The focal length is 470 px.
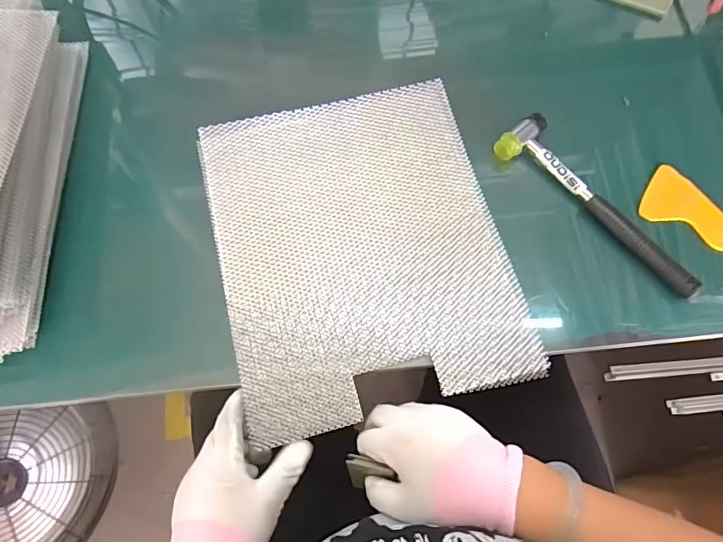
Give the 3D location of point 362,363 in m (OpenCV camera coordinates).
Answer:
(0.001, 0.087, 0.438)

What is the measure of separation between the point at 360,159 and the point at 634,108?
22.07 inches

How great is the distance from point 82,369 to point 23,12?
66.6cm

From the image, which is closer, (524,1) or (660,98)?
(524,1)

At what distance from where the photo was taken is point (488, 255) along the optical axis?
1.530 feet

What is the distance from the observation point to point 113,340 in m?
0.962

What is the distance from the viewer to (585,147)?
0.901m

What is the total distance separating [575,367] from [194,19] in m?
1.109

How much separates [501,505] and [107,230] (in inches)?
35.11

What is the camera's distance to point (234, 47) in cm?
66.2

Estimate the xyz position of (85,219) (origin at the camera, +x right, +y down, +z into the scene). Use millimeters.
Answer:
(-528, -98, 902)

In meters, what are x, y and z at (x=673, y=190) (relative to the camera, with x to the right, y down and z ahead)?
(0.330, -0.085, 0.493)

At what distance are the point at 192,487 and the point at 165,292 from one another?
0.731m

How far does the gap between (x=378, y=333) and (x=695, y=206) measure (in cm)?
36.0

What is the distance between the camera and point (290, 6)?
0.645 m

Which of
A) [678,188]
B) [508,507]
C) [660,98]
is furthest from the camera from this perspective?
[660,98]

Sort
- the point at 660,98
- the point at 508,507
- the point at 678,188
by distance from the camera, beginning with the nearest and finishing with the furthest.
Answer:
1. the point at 508,507
2. the point at 678,188
3. the point at 660,98

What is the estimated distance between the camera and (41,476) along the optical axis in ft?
2.850

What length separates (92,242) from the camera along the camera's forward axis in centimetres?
92.3

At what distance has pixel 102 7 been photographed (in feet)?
2.937

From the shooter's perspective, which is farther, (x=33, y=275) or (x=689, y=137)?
(x=689, y=137)

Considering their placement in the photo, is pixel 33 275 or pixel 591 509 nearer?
pixel 591 509

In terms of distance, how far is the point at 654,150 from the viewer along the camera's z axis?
2.482ft
